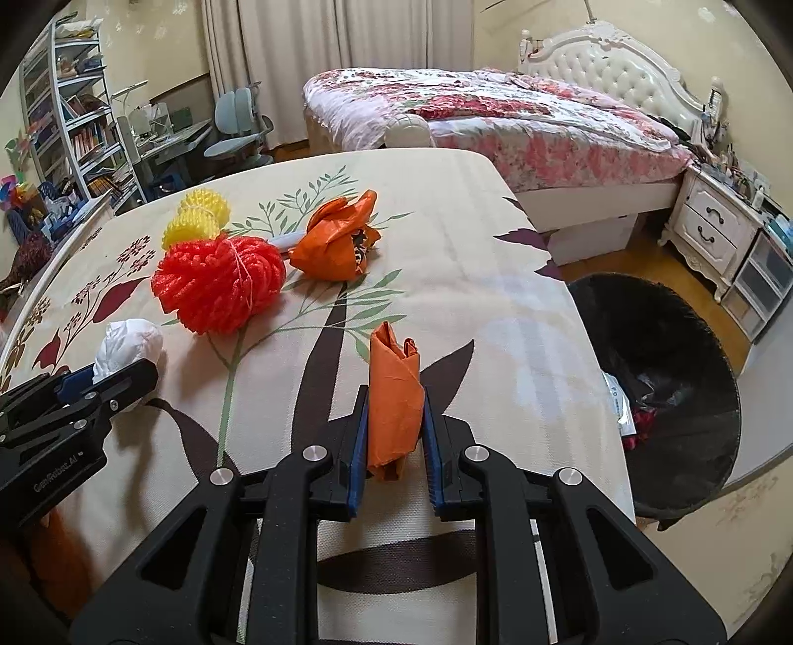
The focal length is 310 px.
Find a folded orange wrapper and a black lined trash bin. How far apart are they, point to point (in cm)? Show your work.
Folded orange wrapper: at (393, 397), depth: about 10.1 cm
Black lined trash bin: at (659, 347), depth: about 28.5 cm
Difference in the image plane: about 33.8 cm
Depth difference = 28.5 - 10.1 = 18.4 cm
Distance = sqrt(difference in the image plane^2 + depth difference^2) = sqrt(33.8^2 + 18.4^2) = 38.5 cm
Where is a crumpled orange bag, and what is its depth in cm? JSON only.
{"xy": [337, 238], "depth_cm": 17.3}
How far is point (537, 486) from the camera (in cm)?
6.8
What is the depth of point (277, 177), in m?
0.328
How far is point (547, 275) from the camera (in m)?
0.193
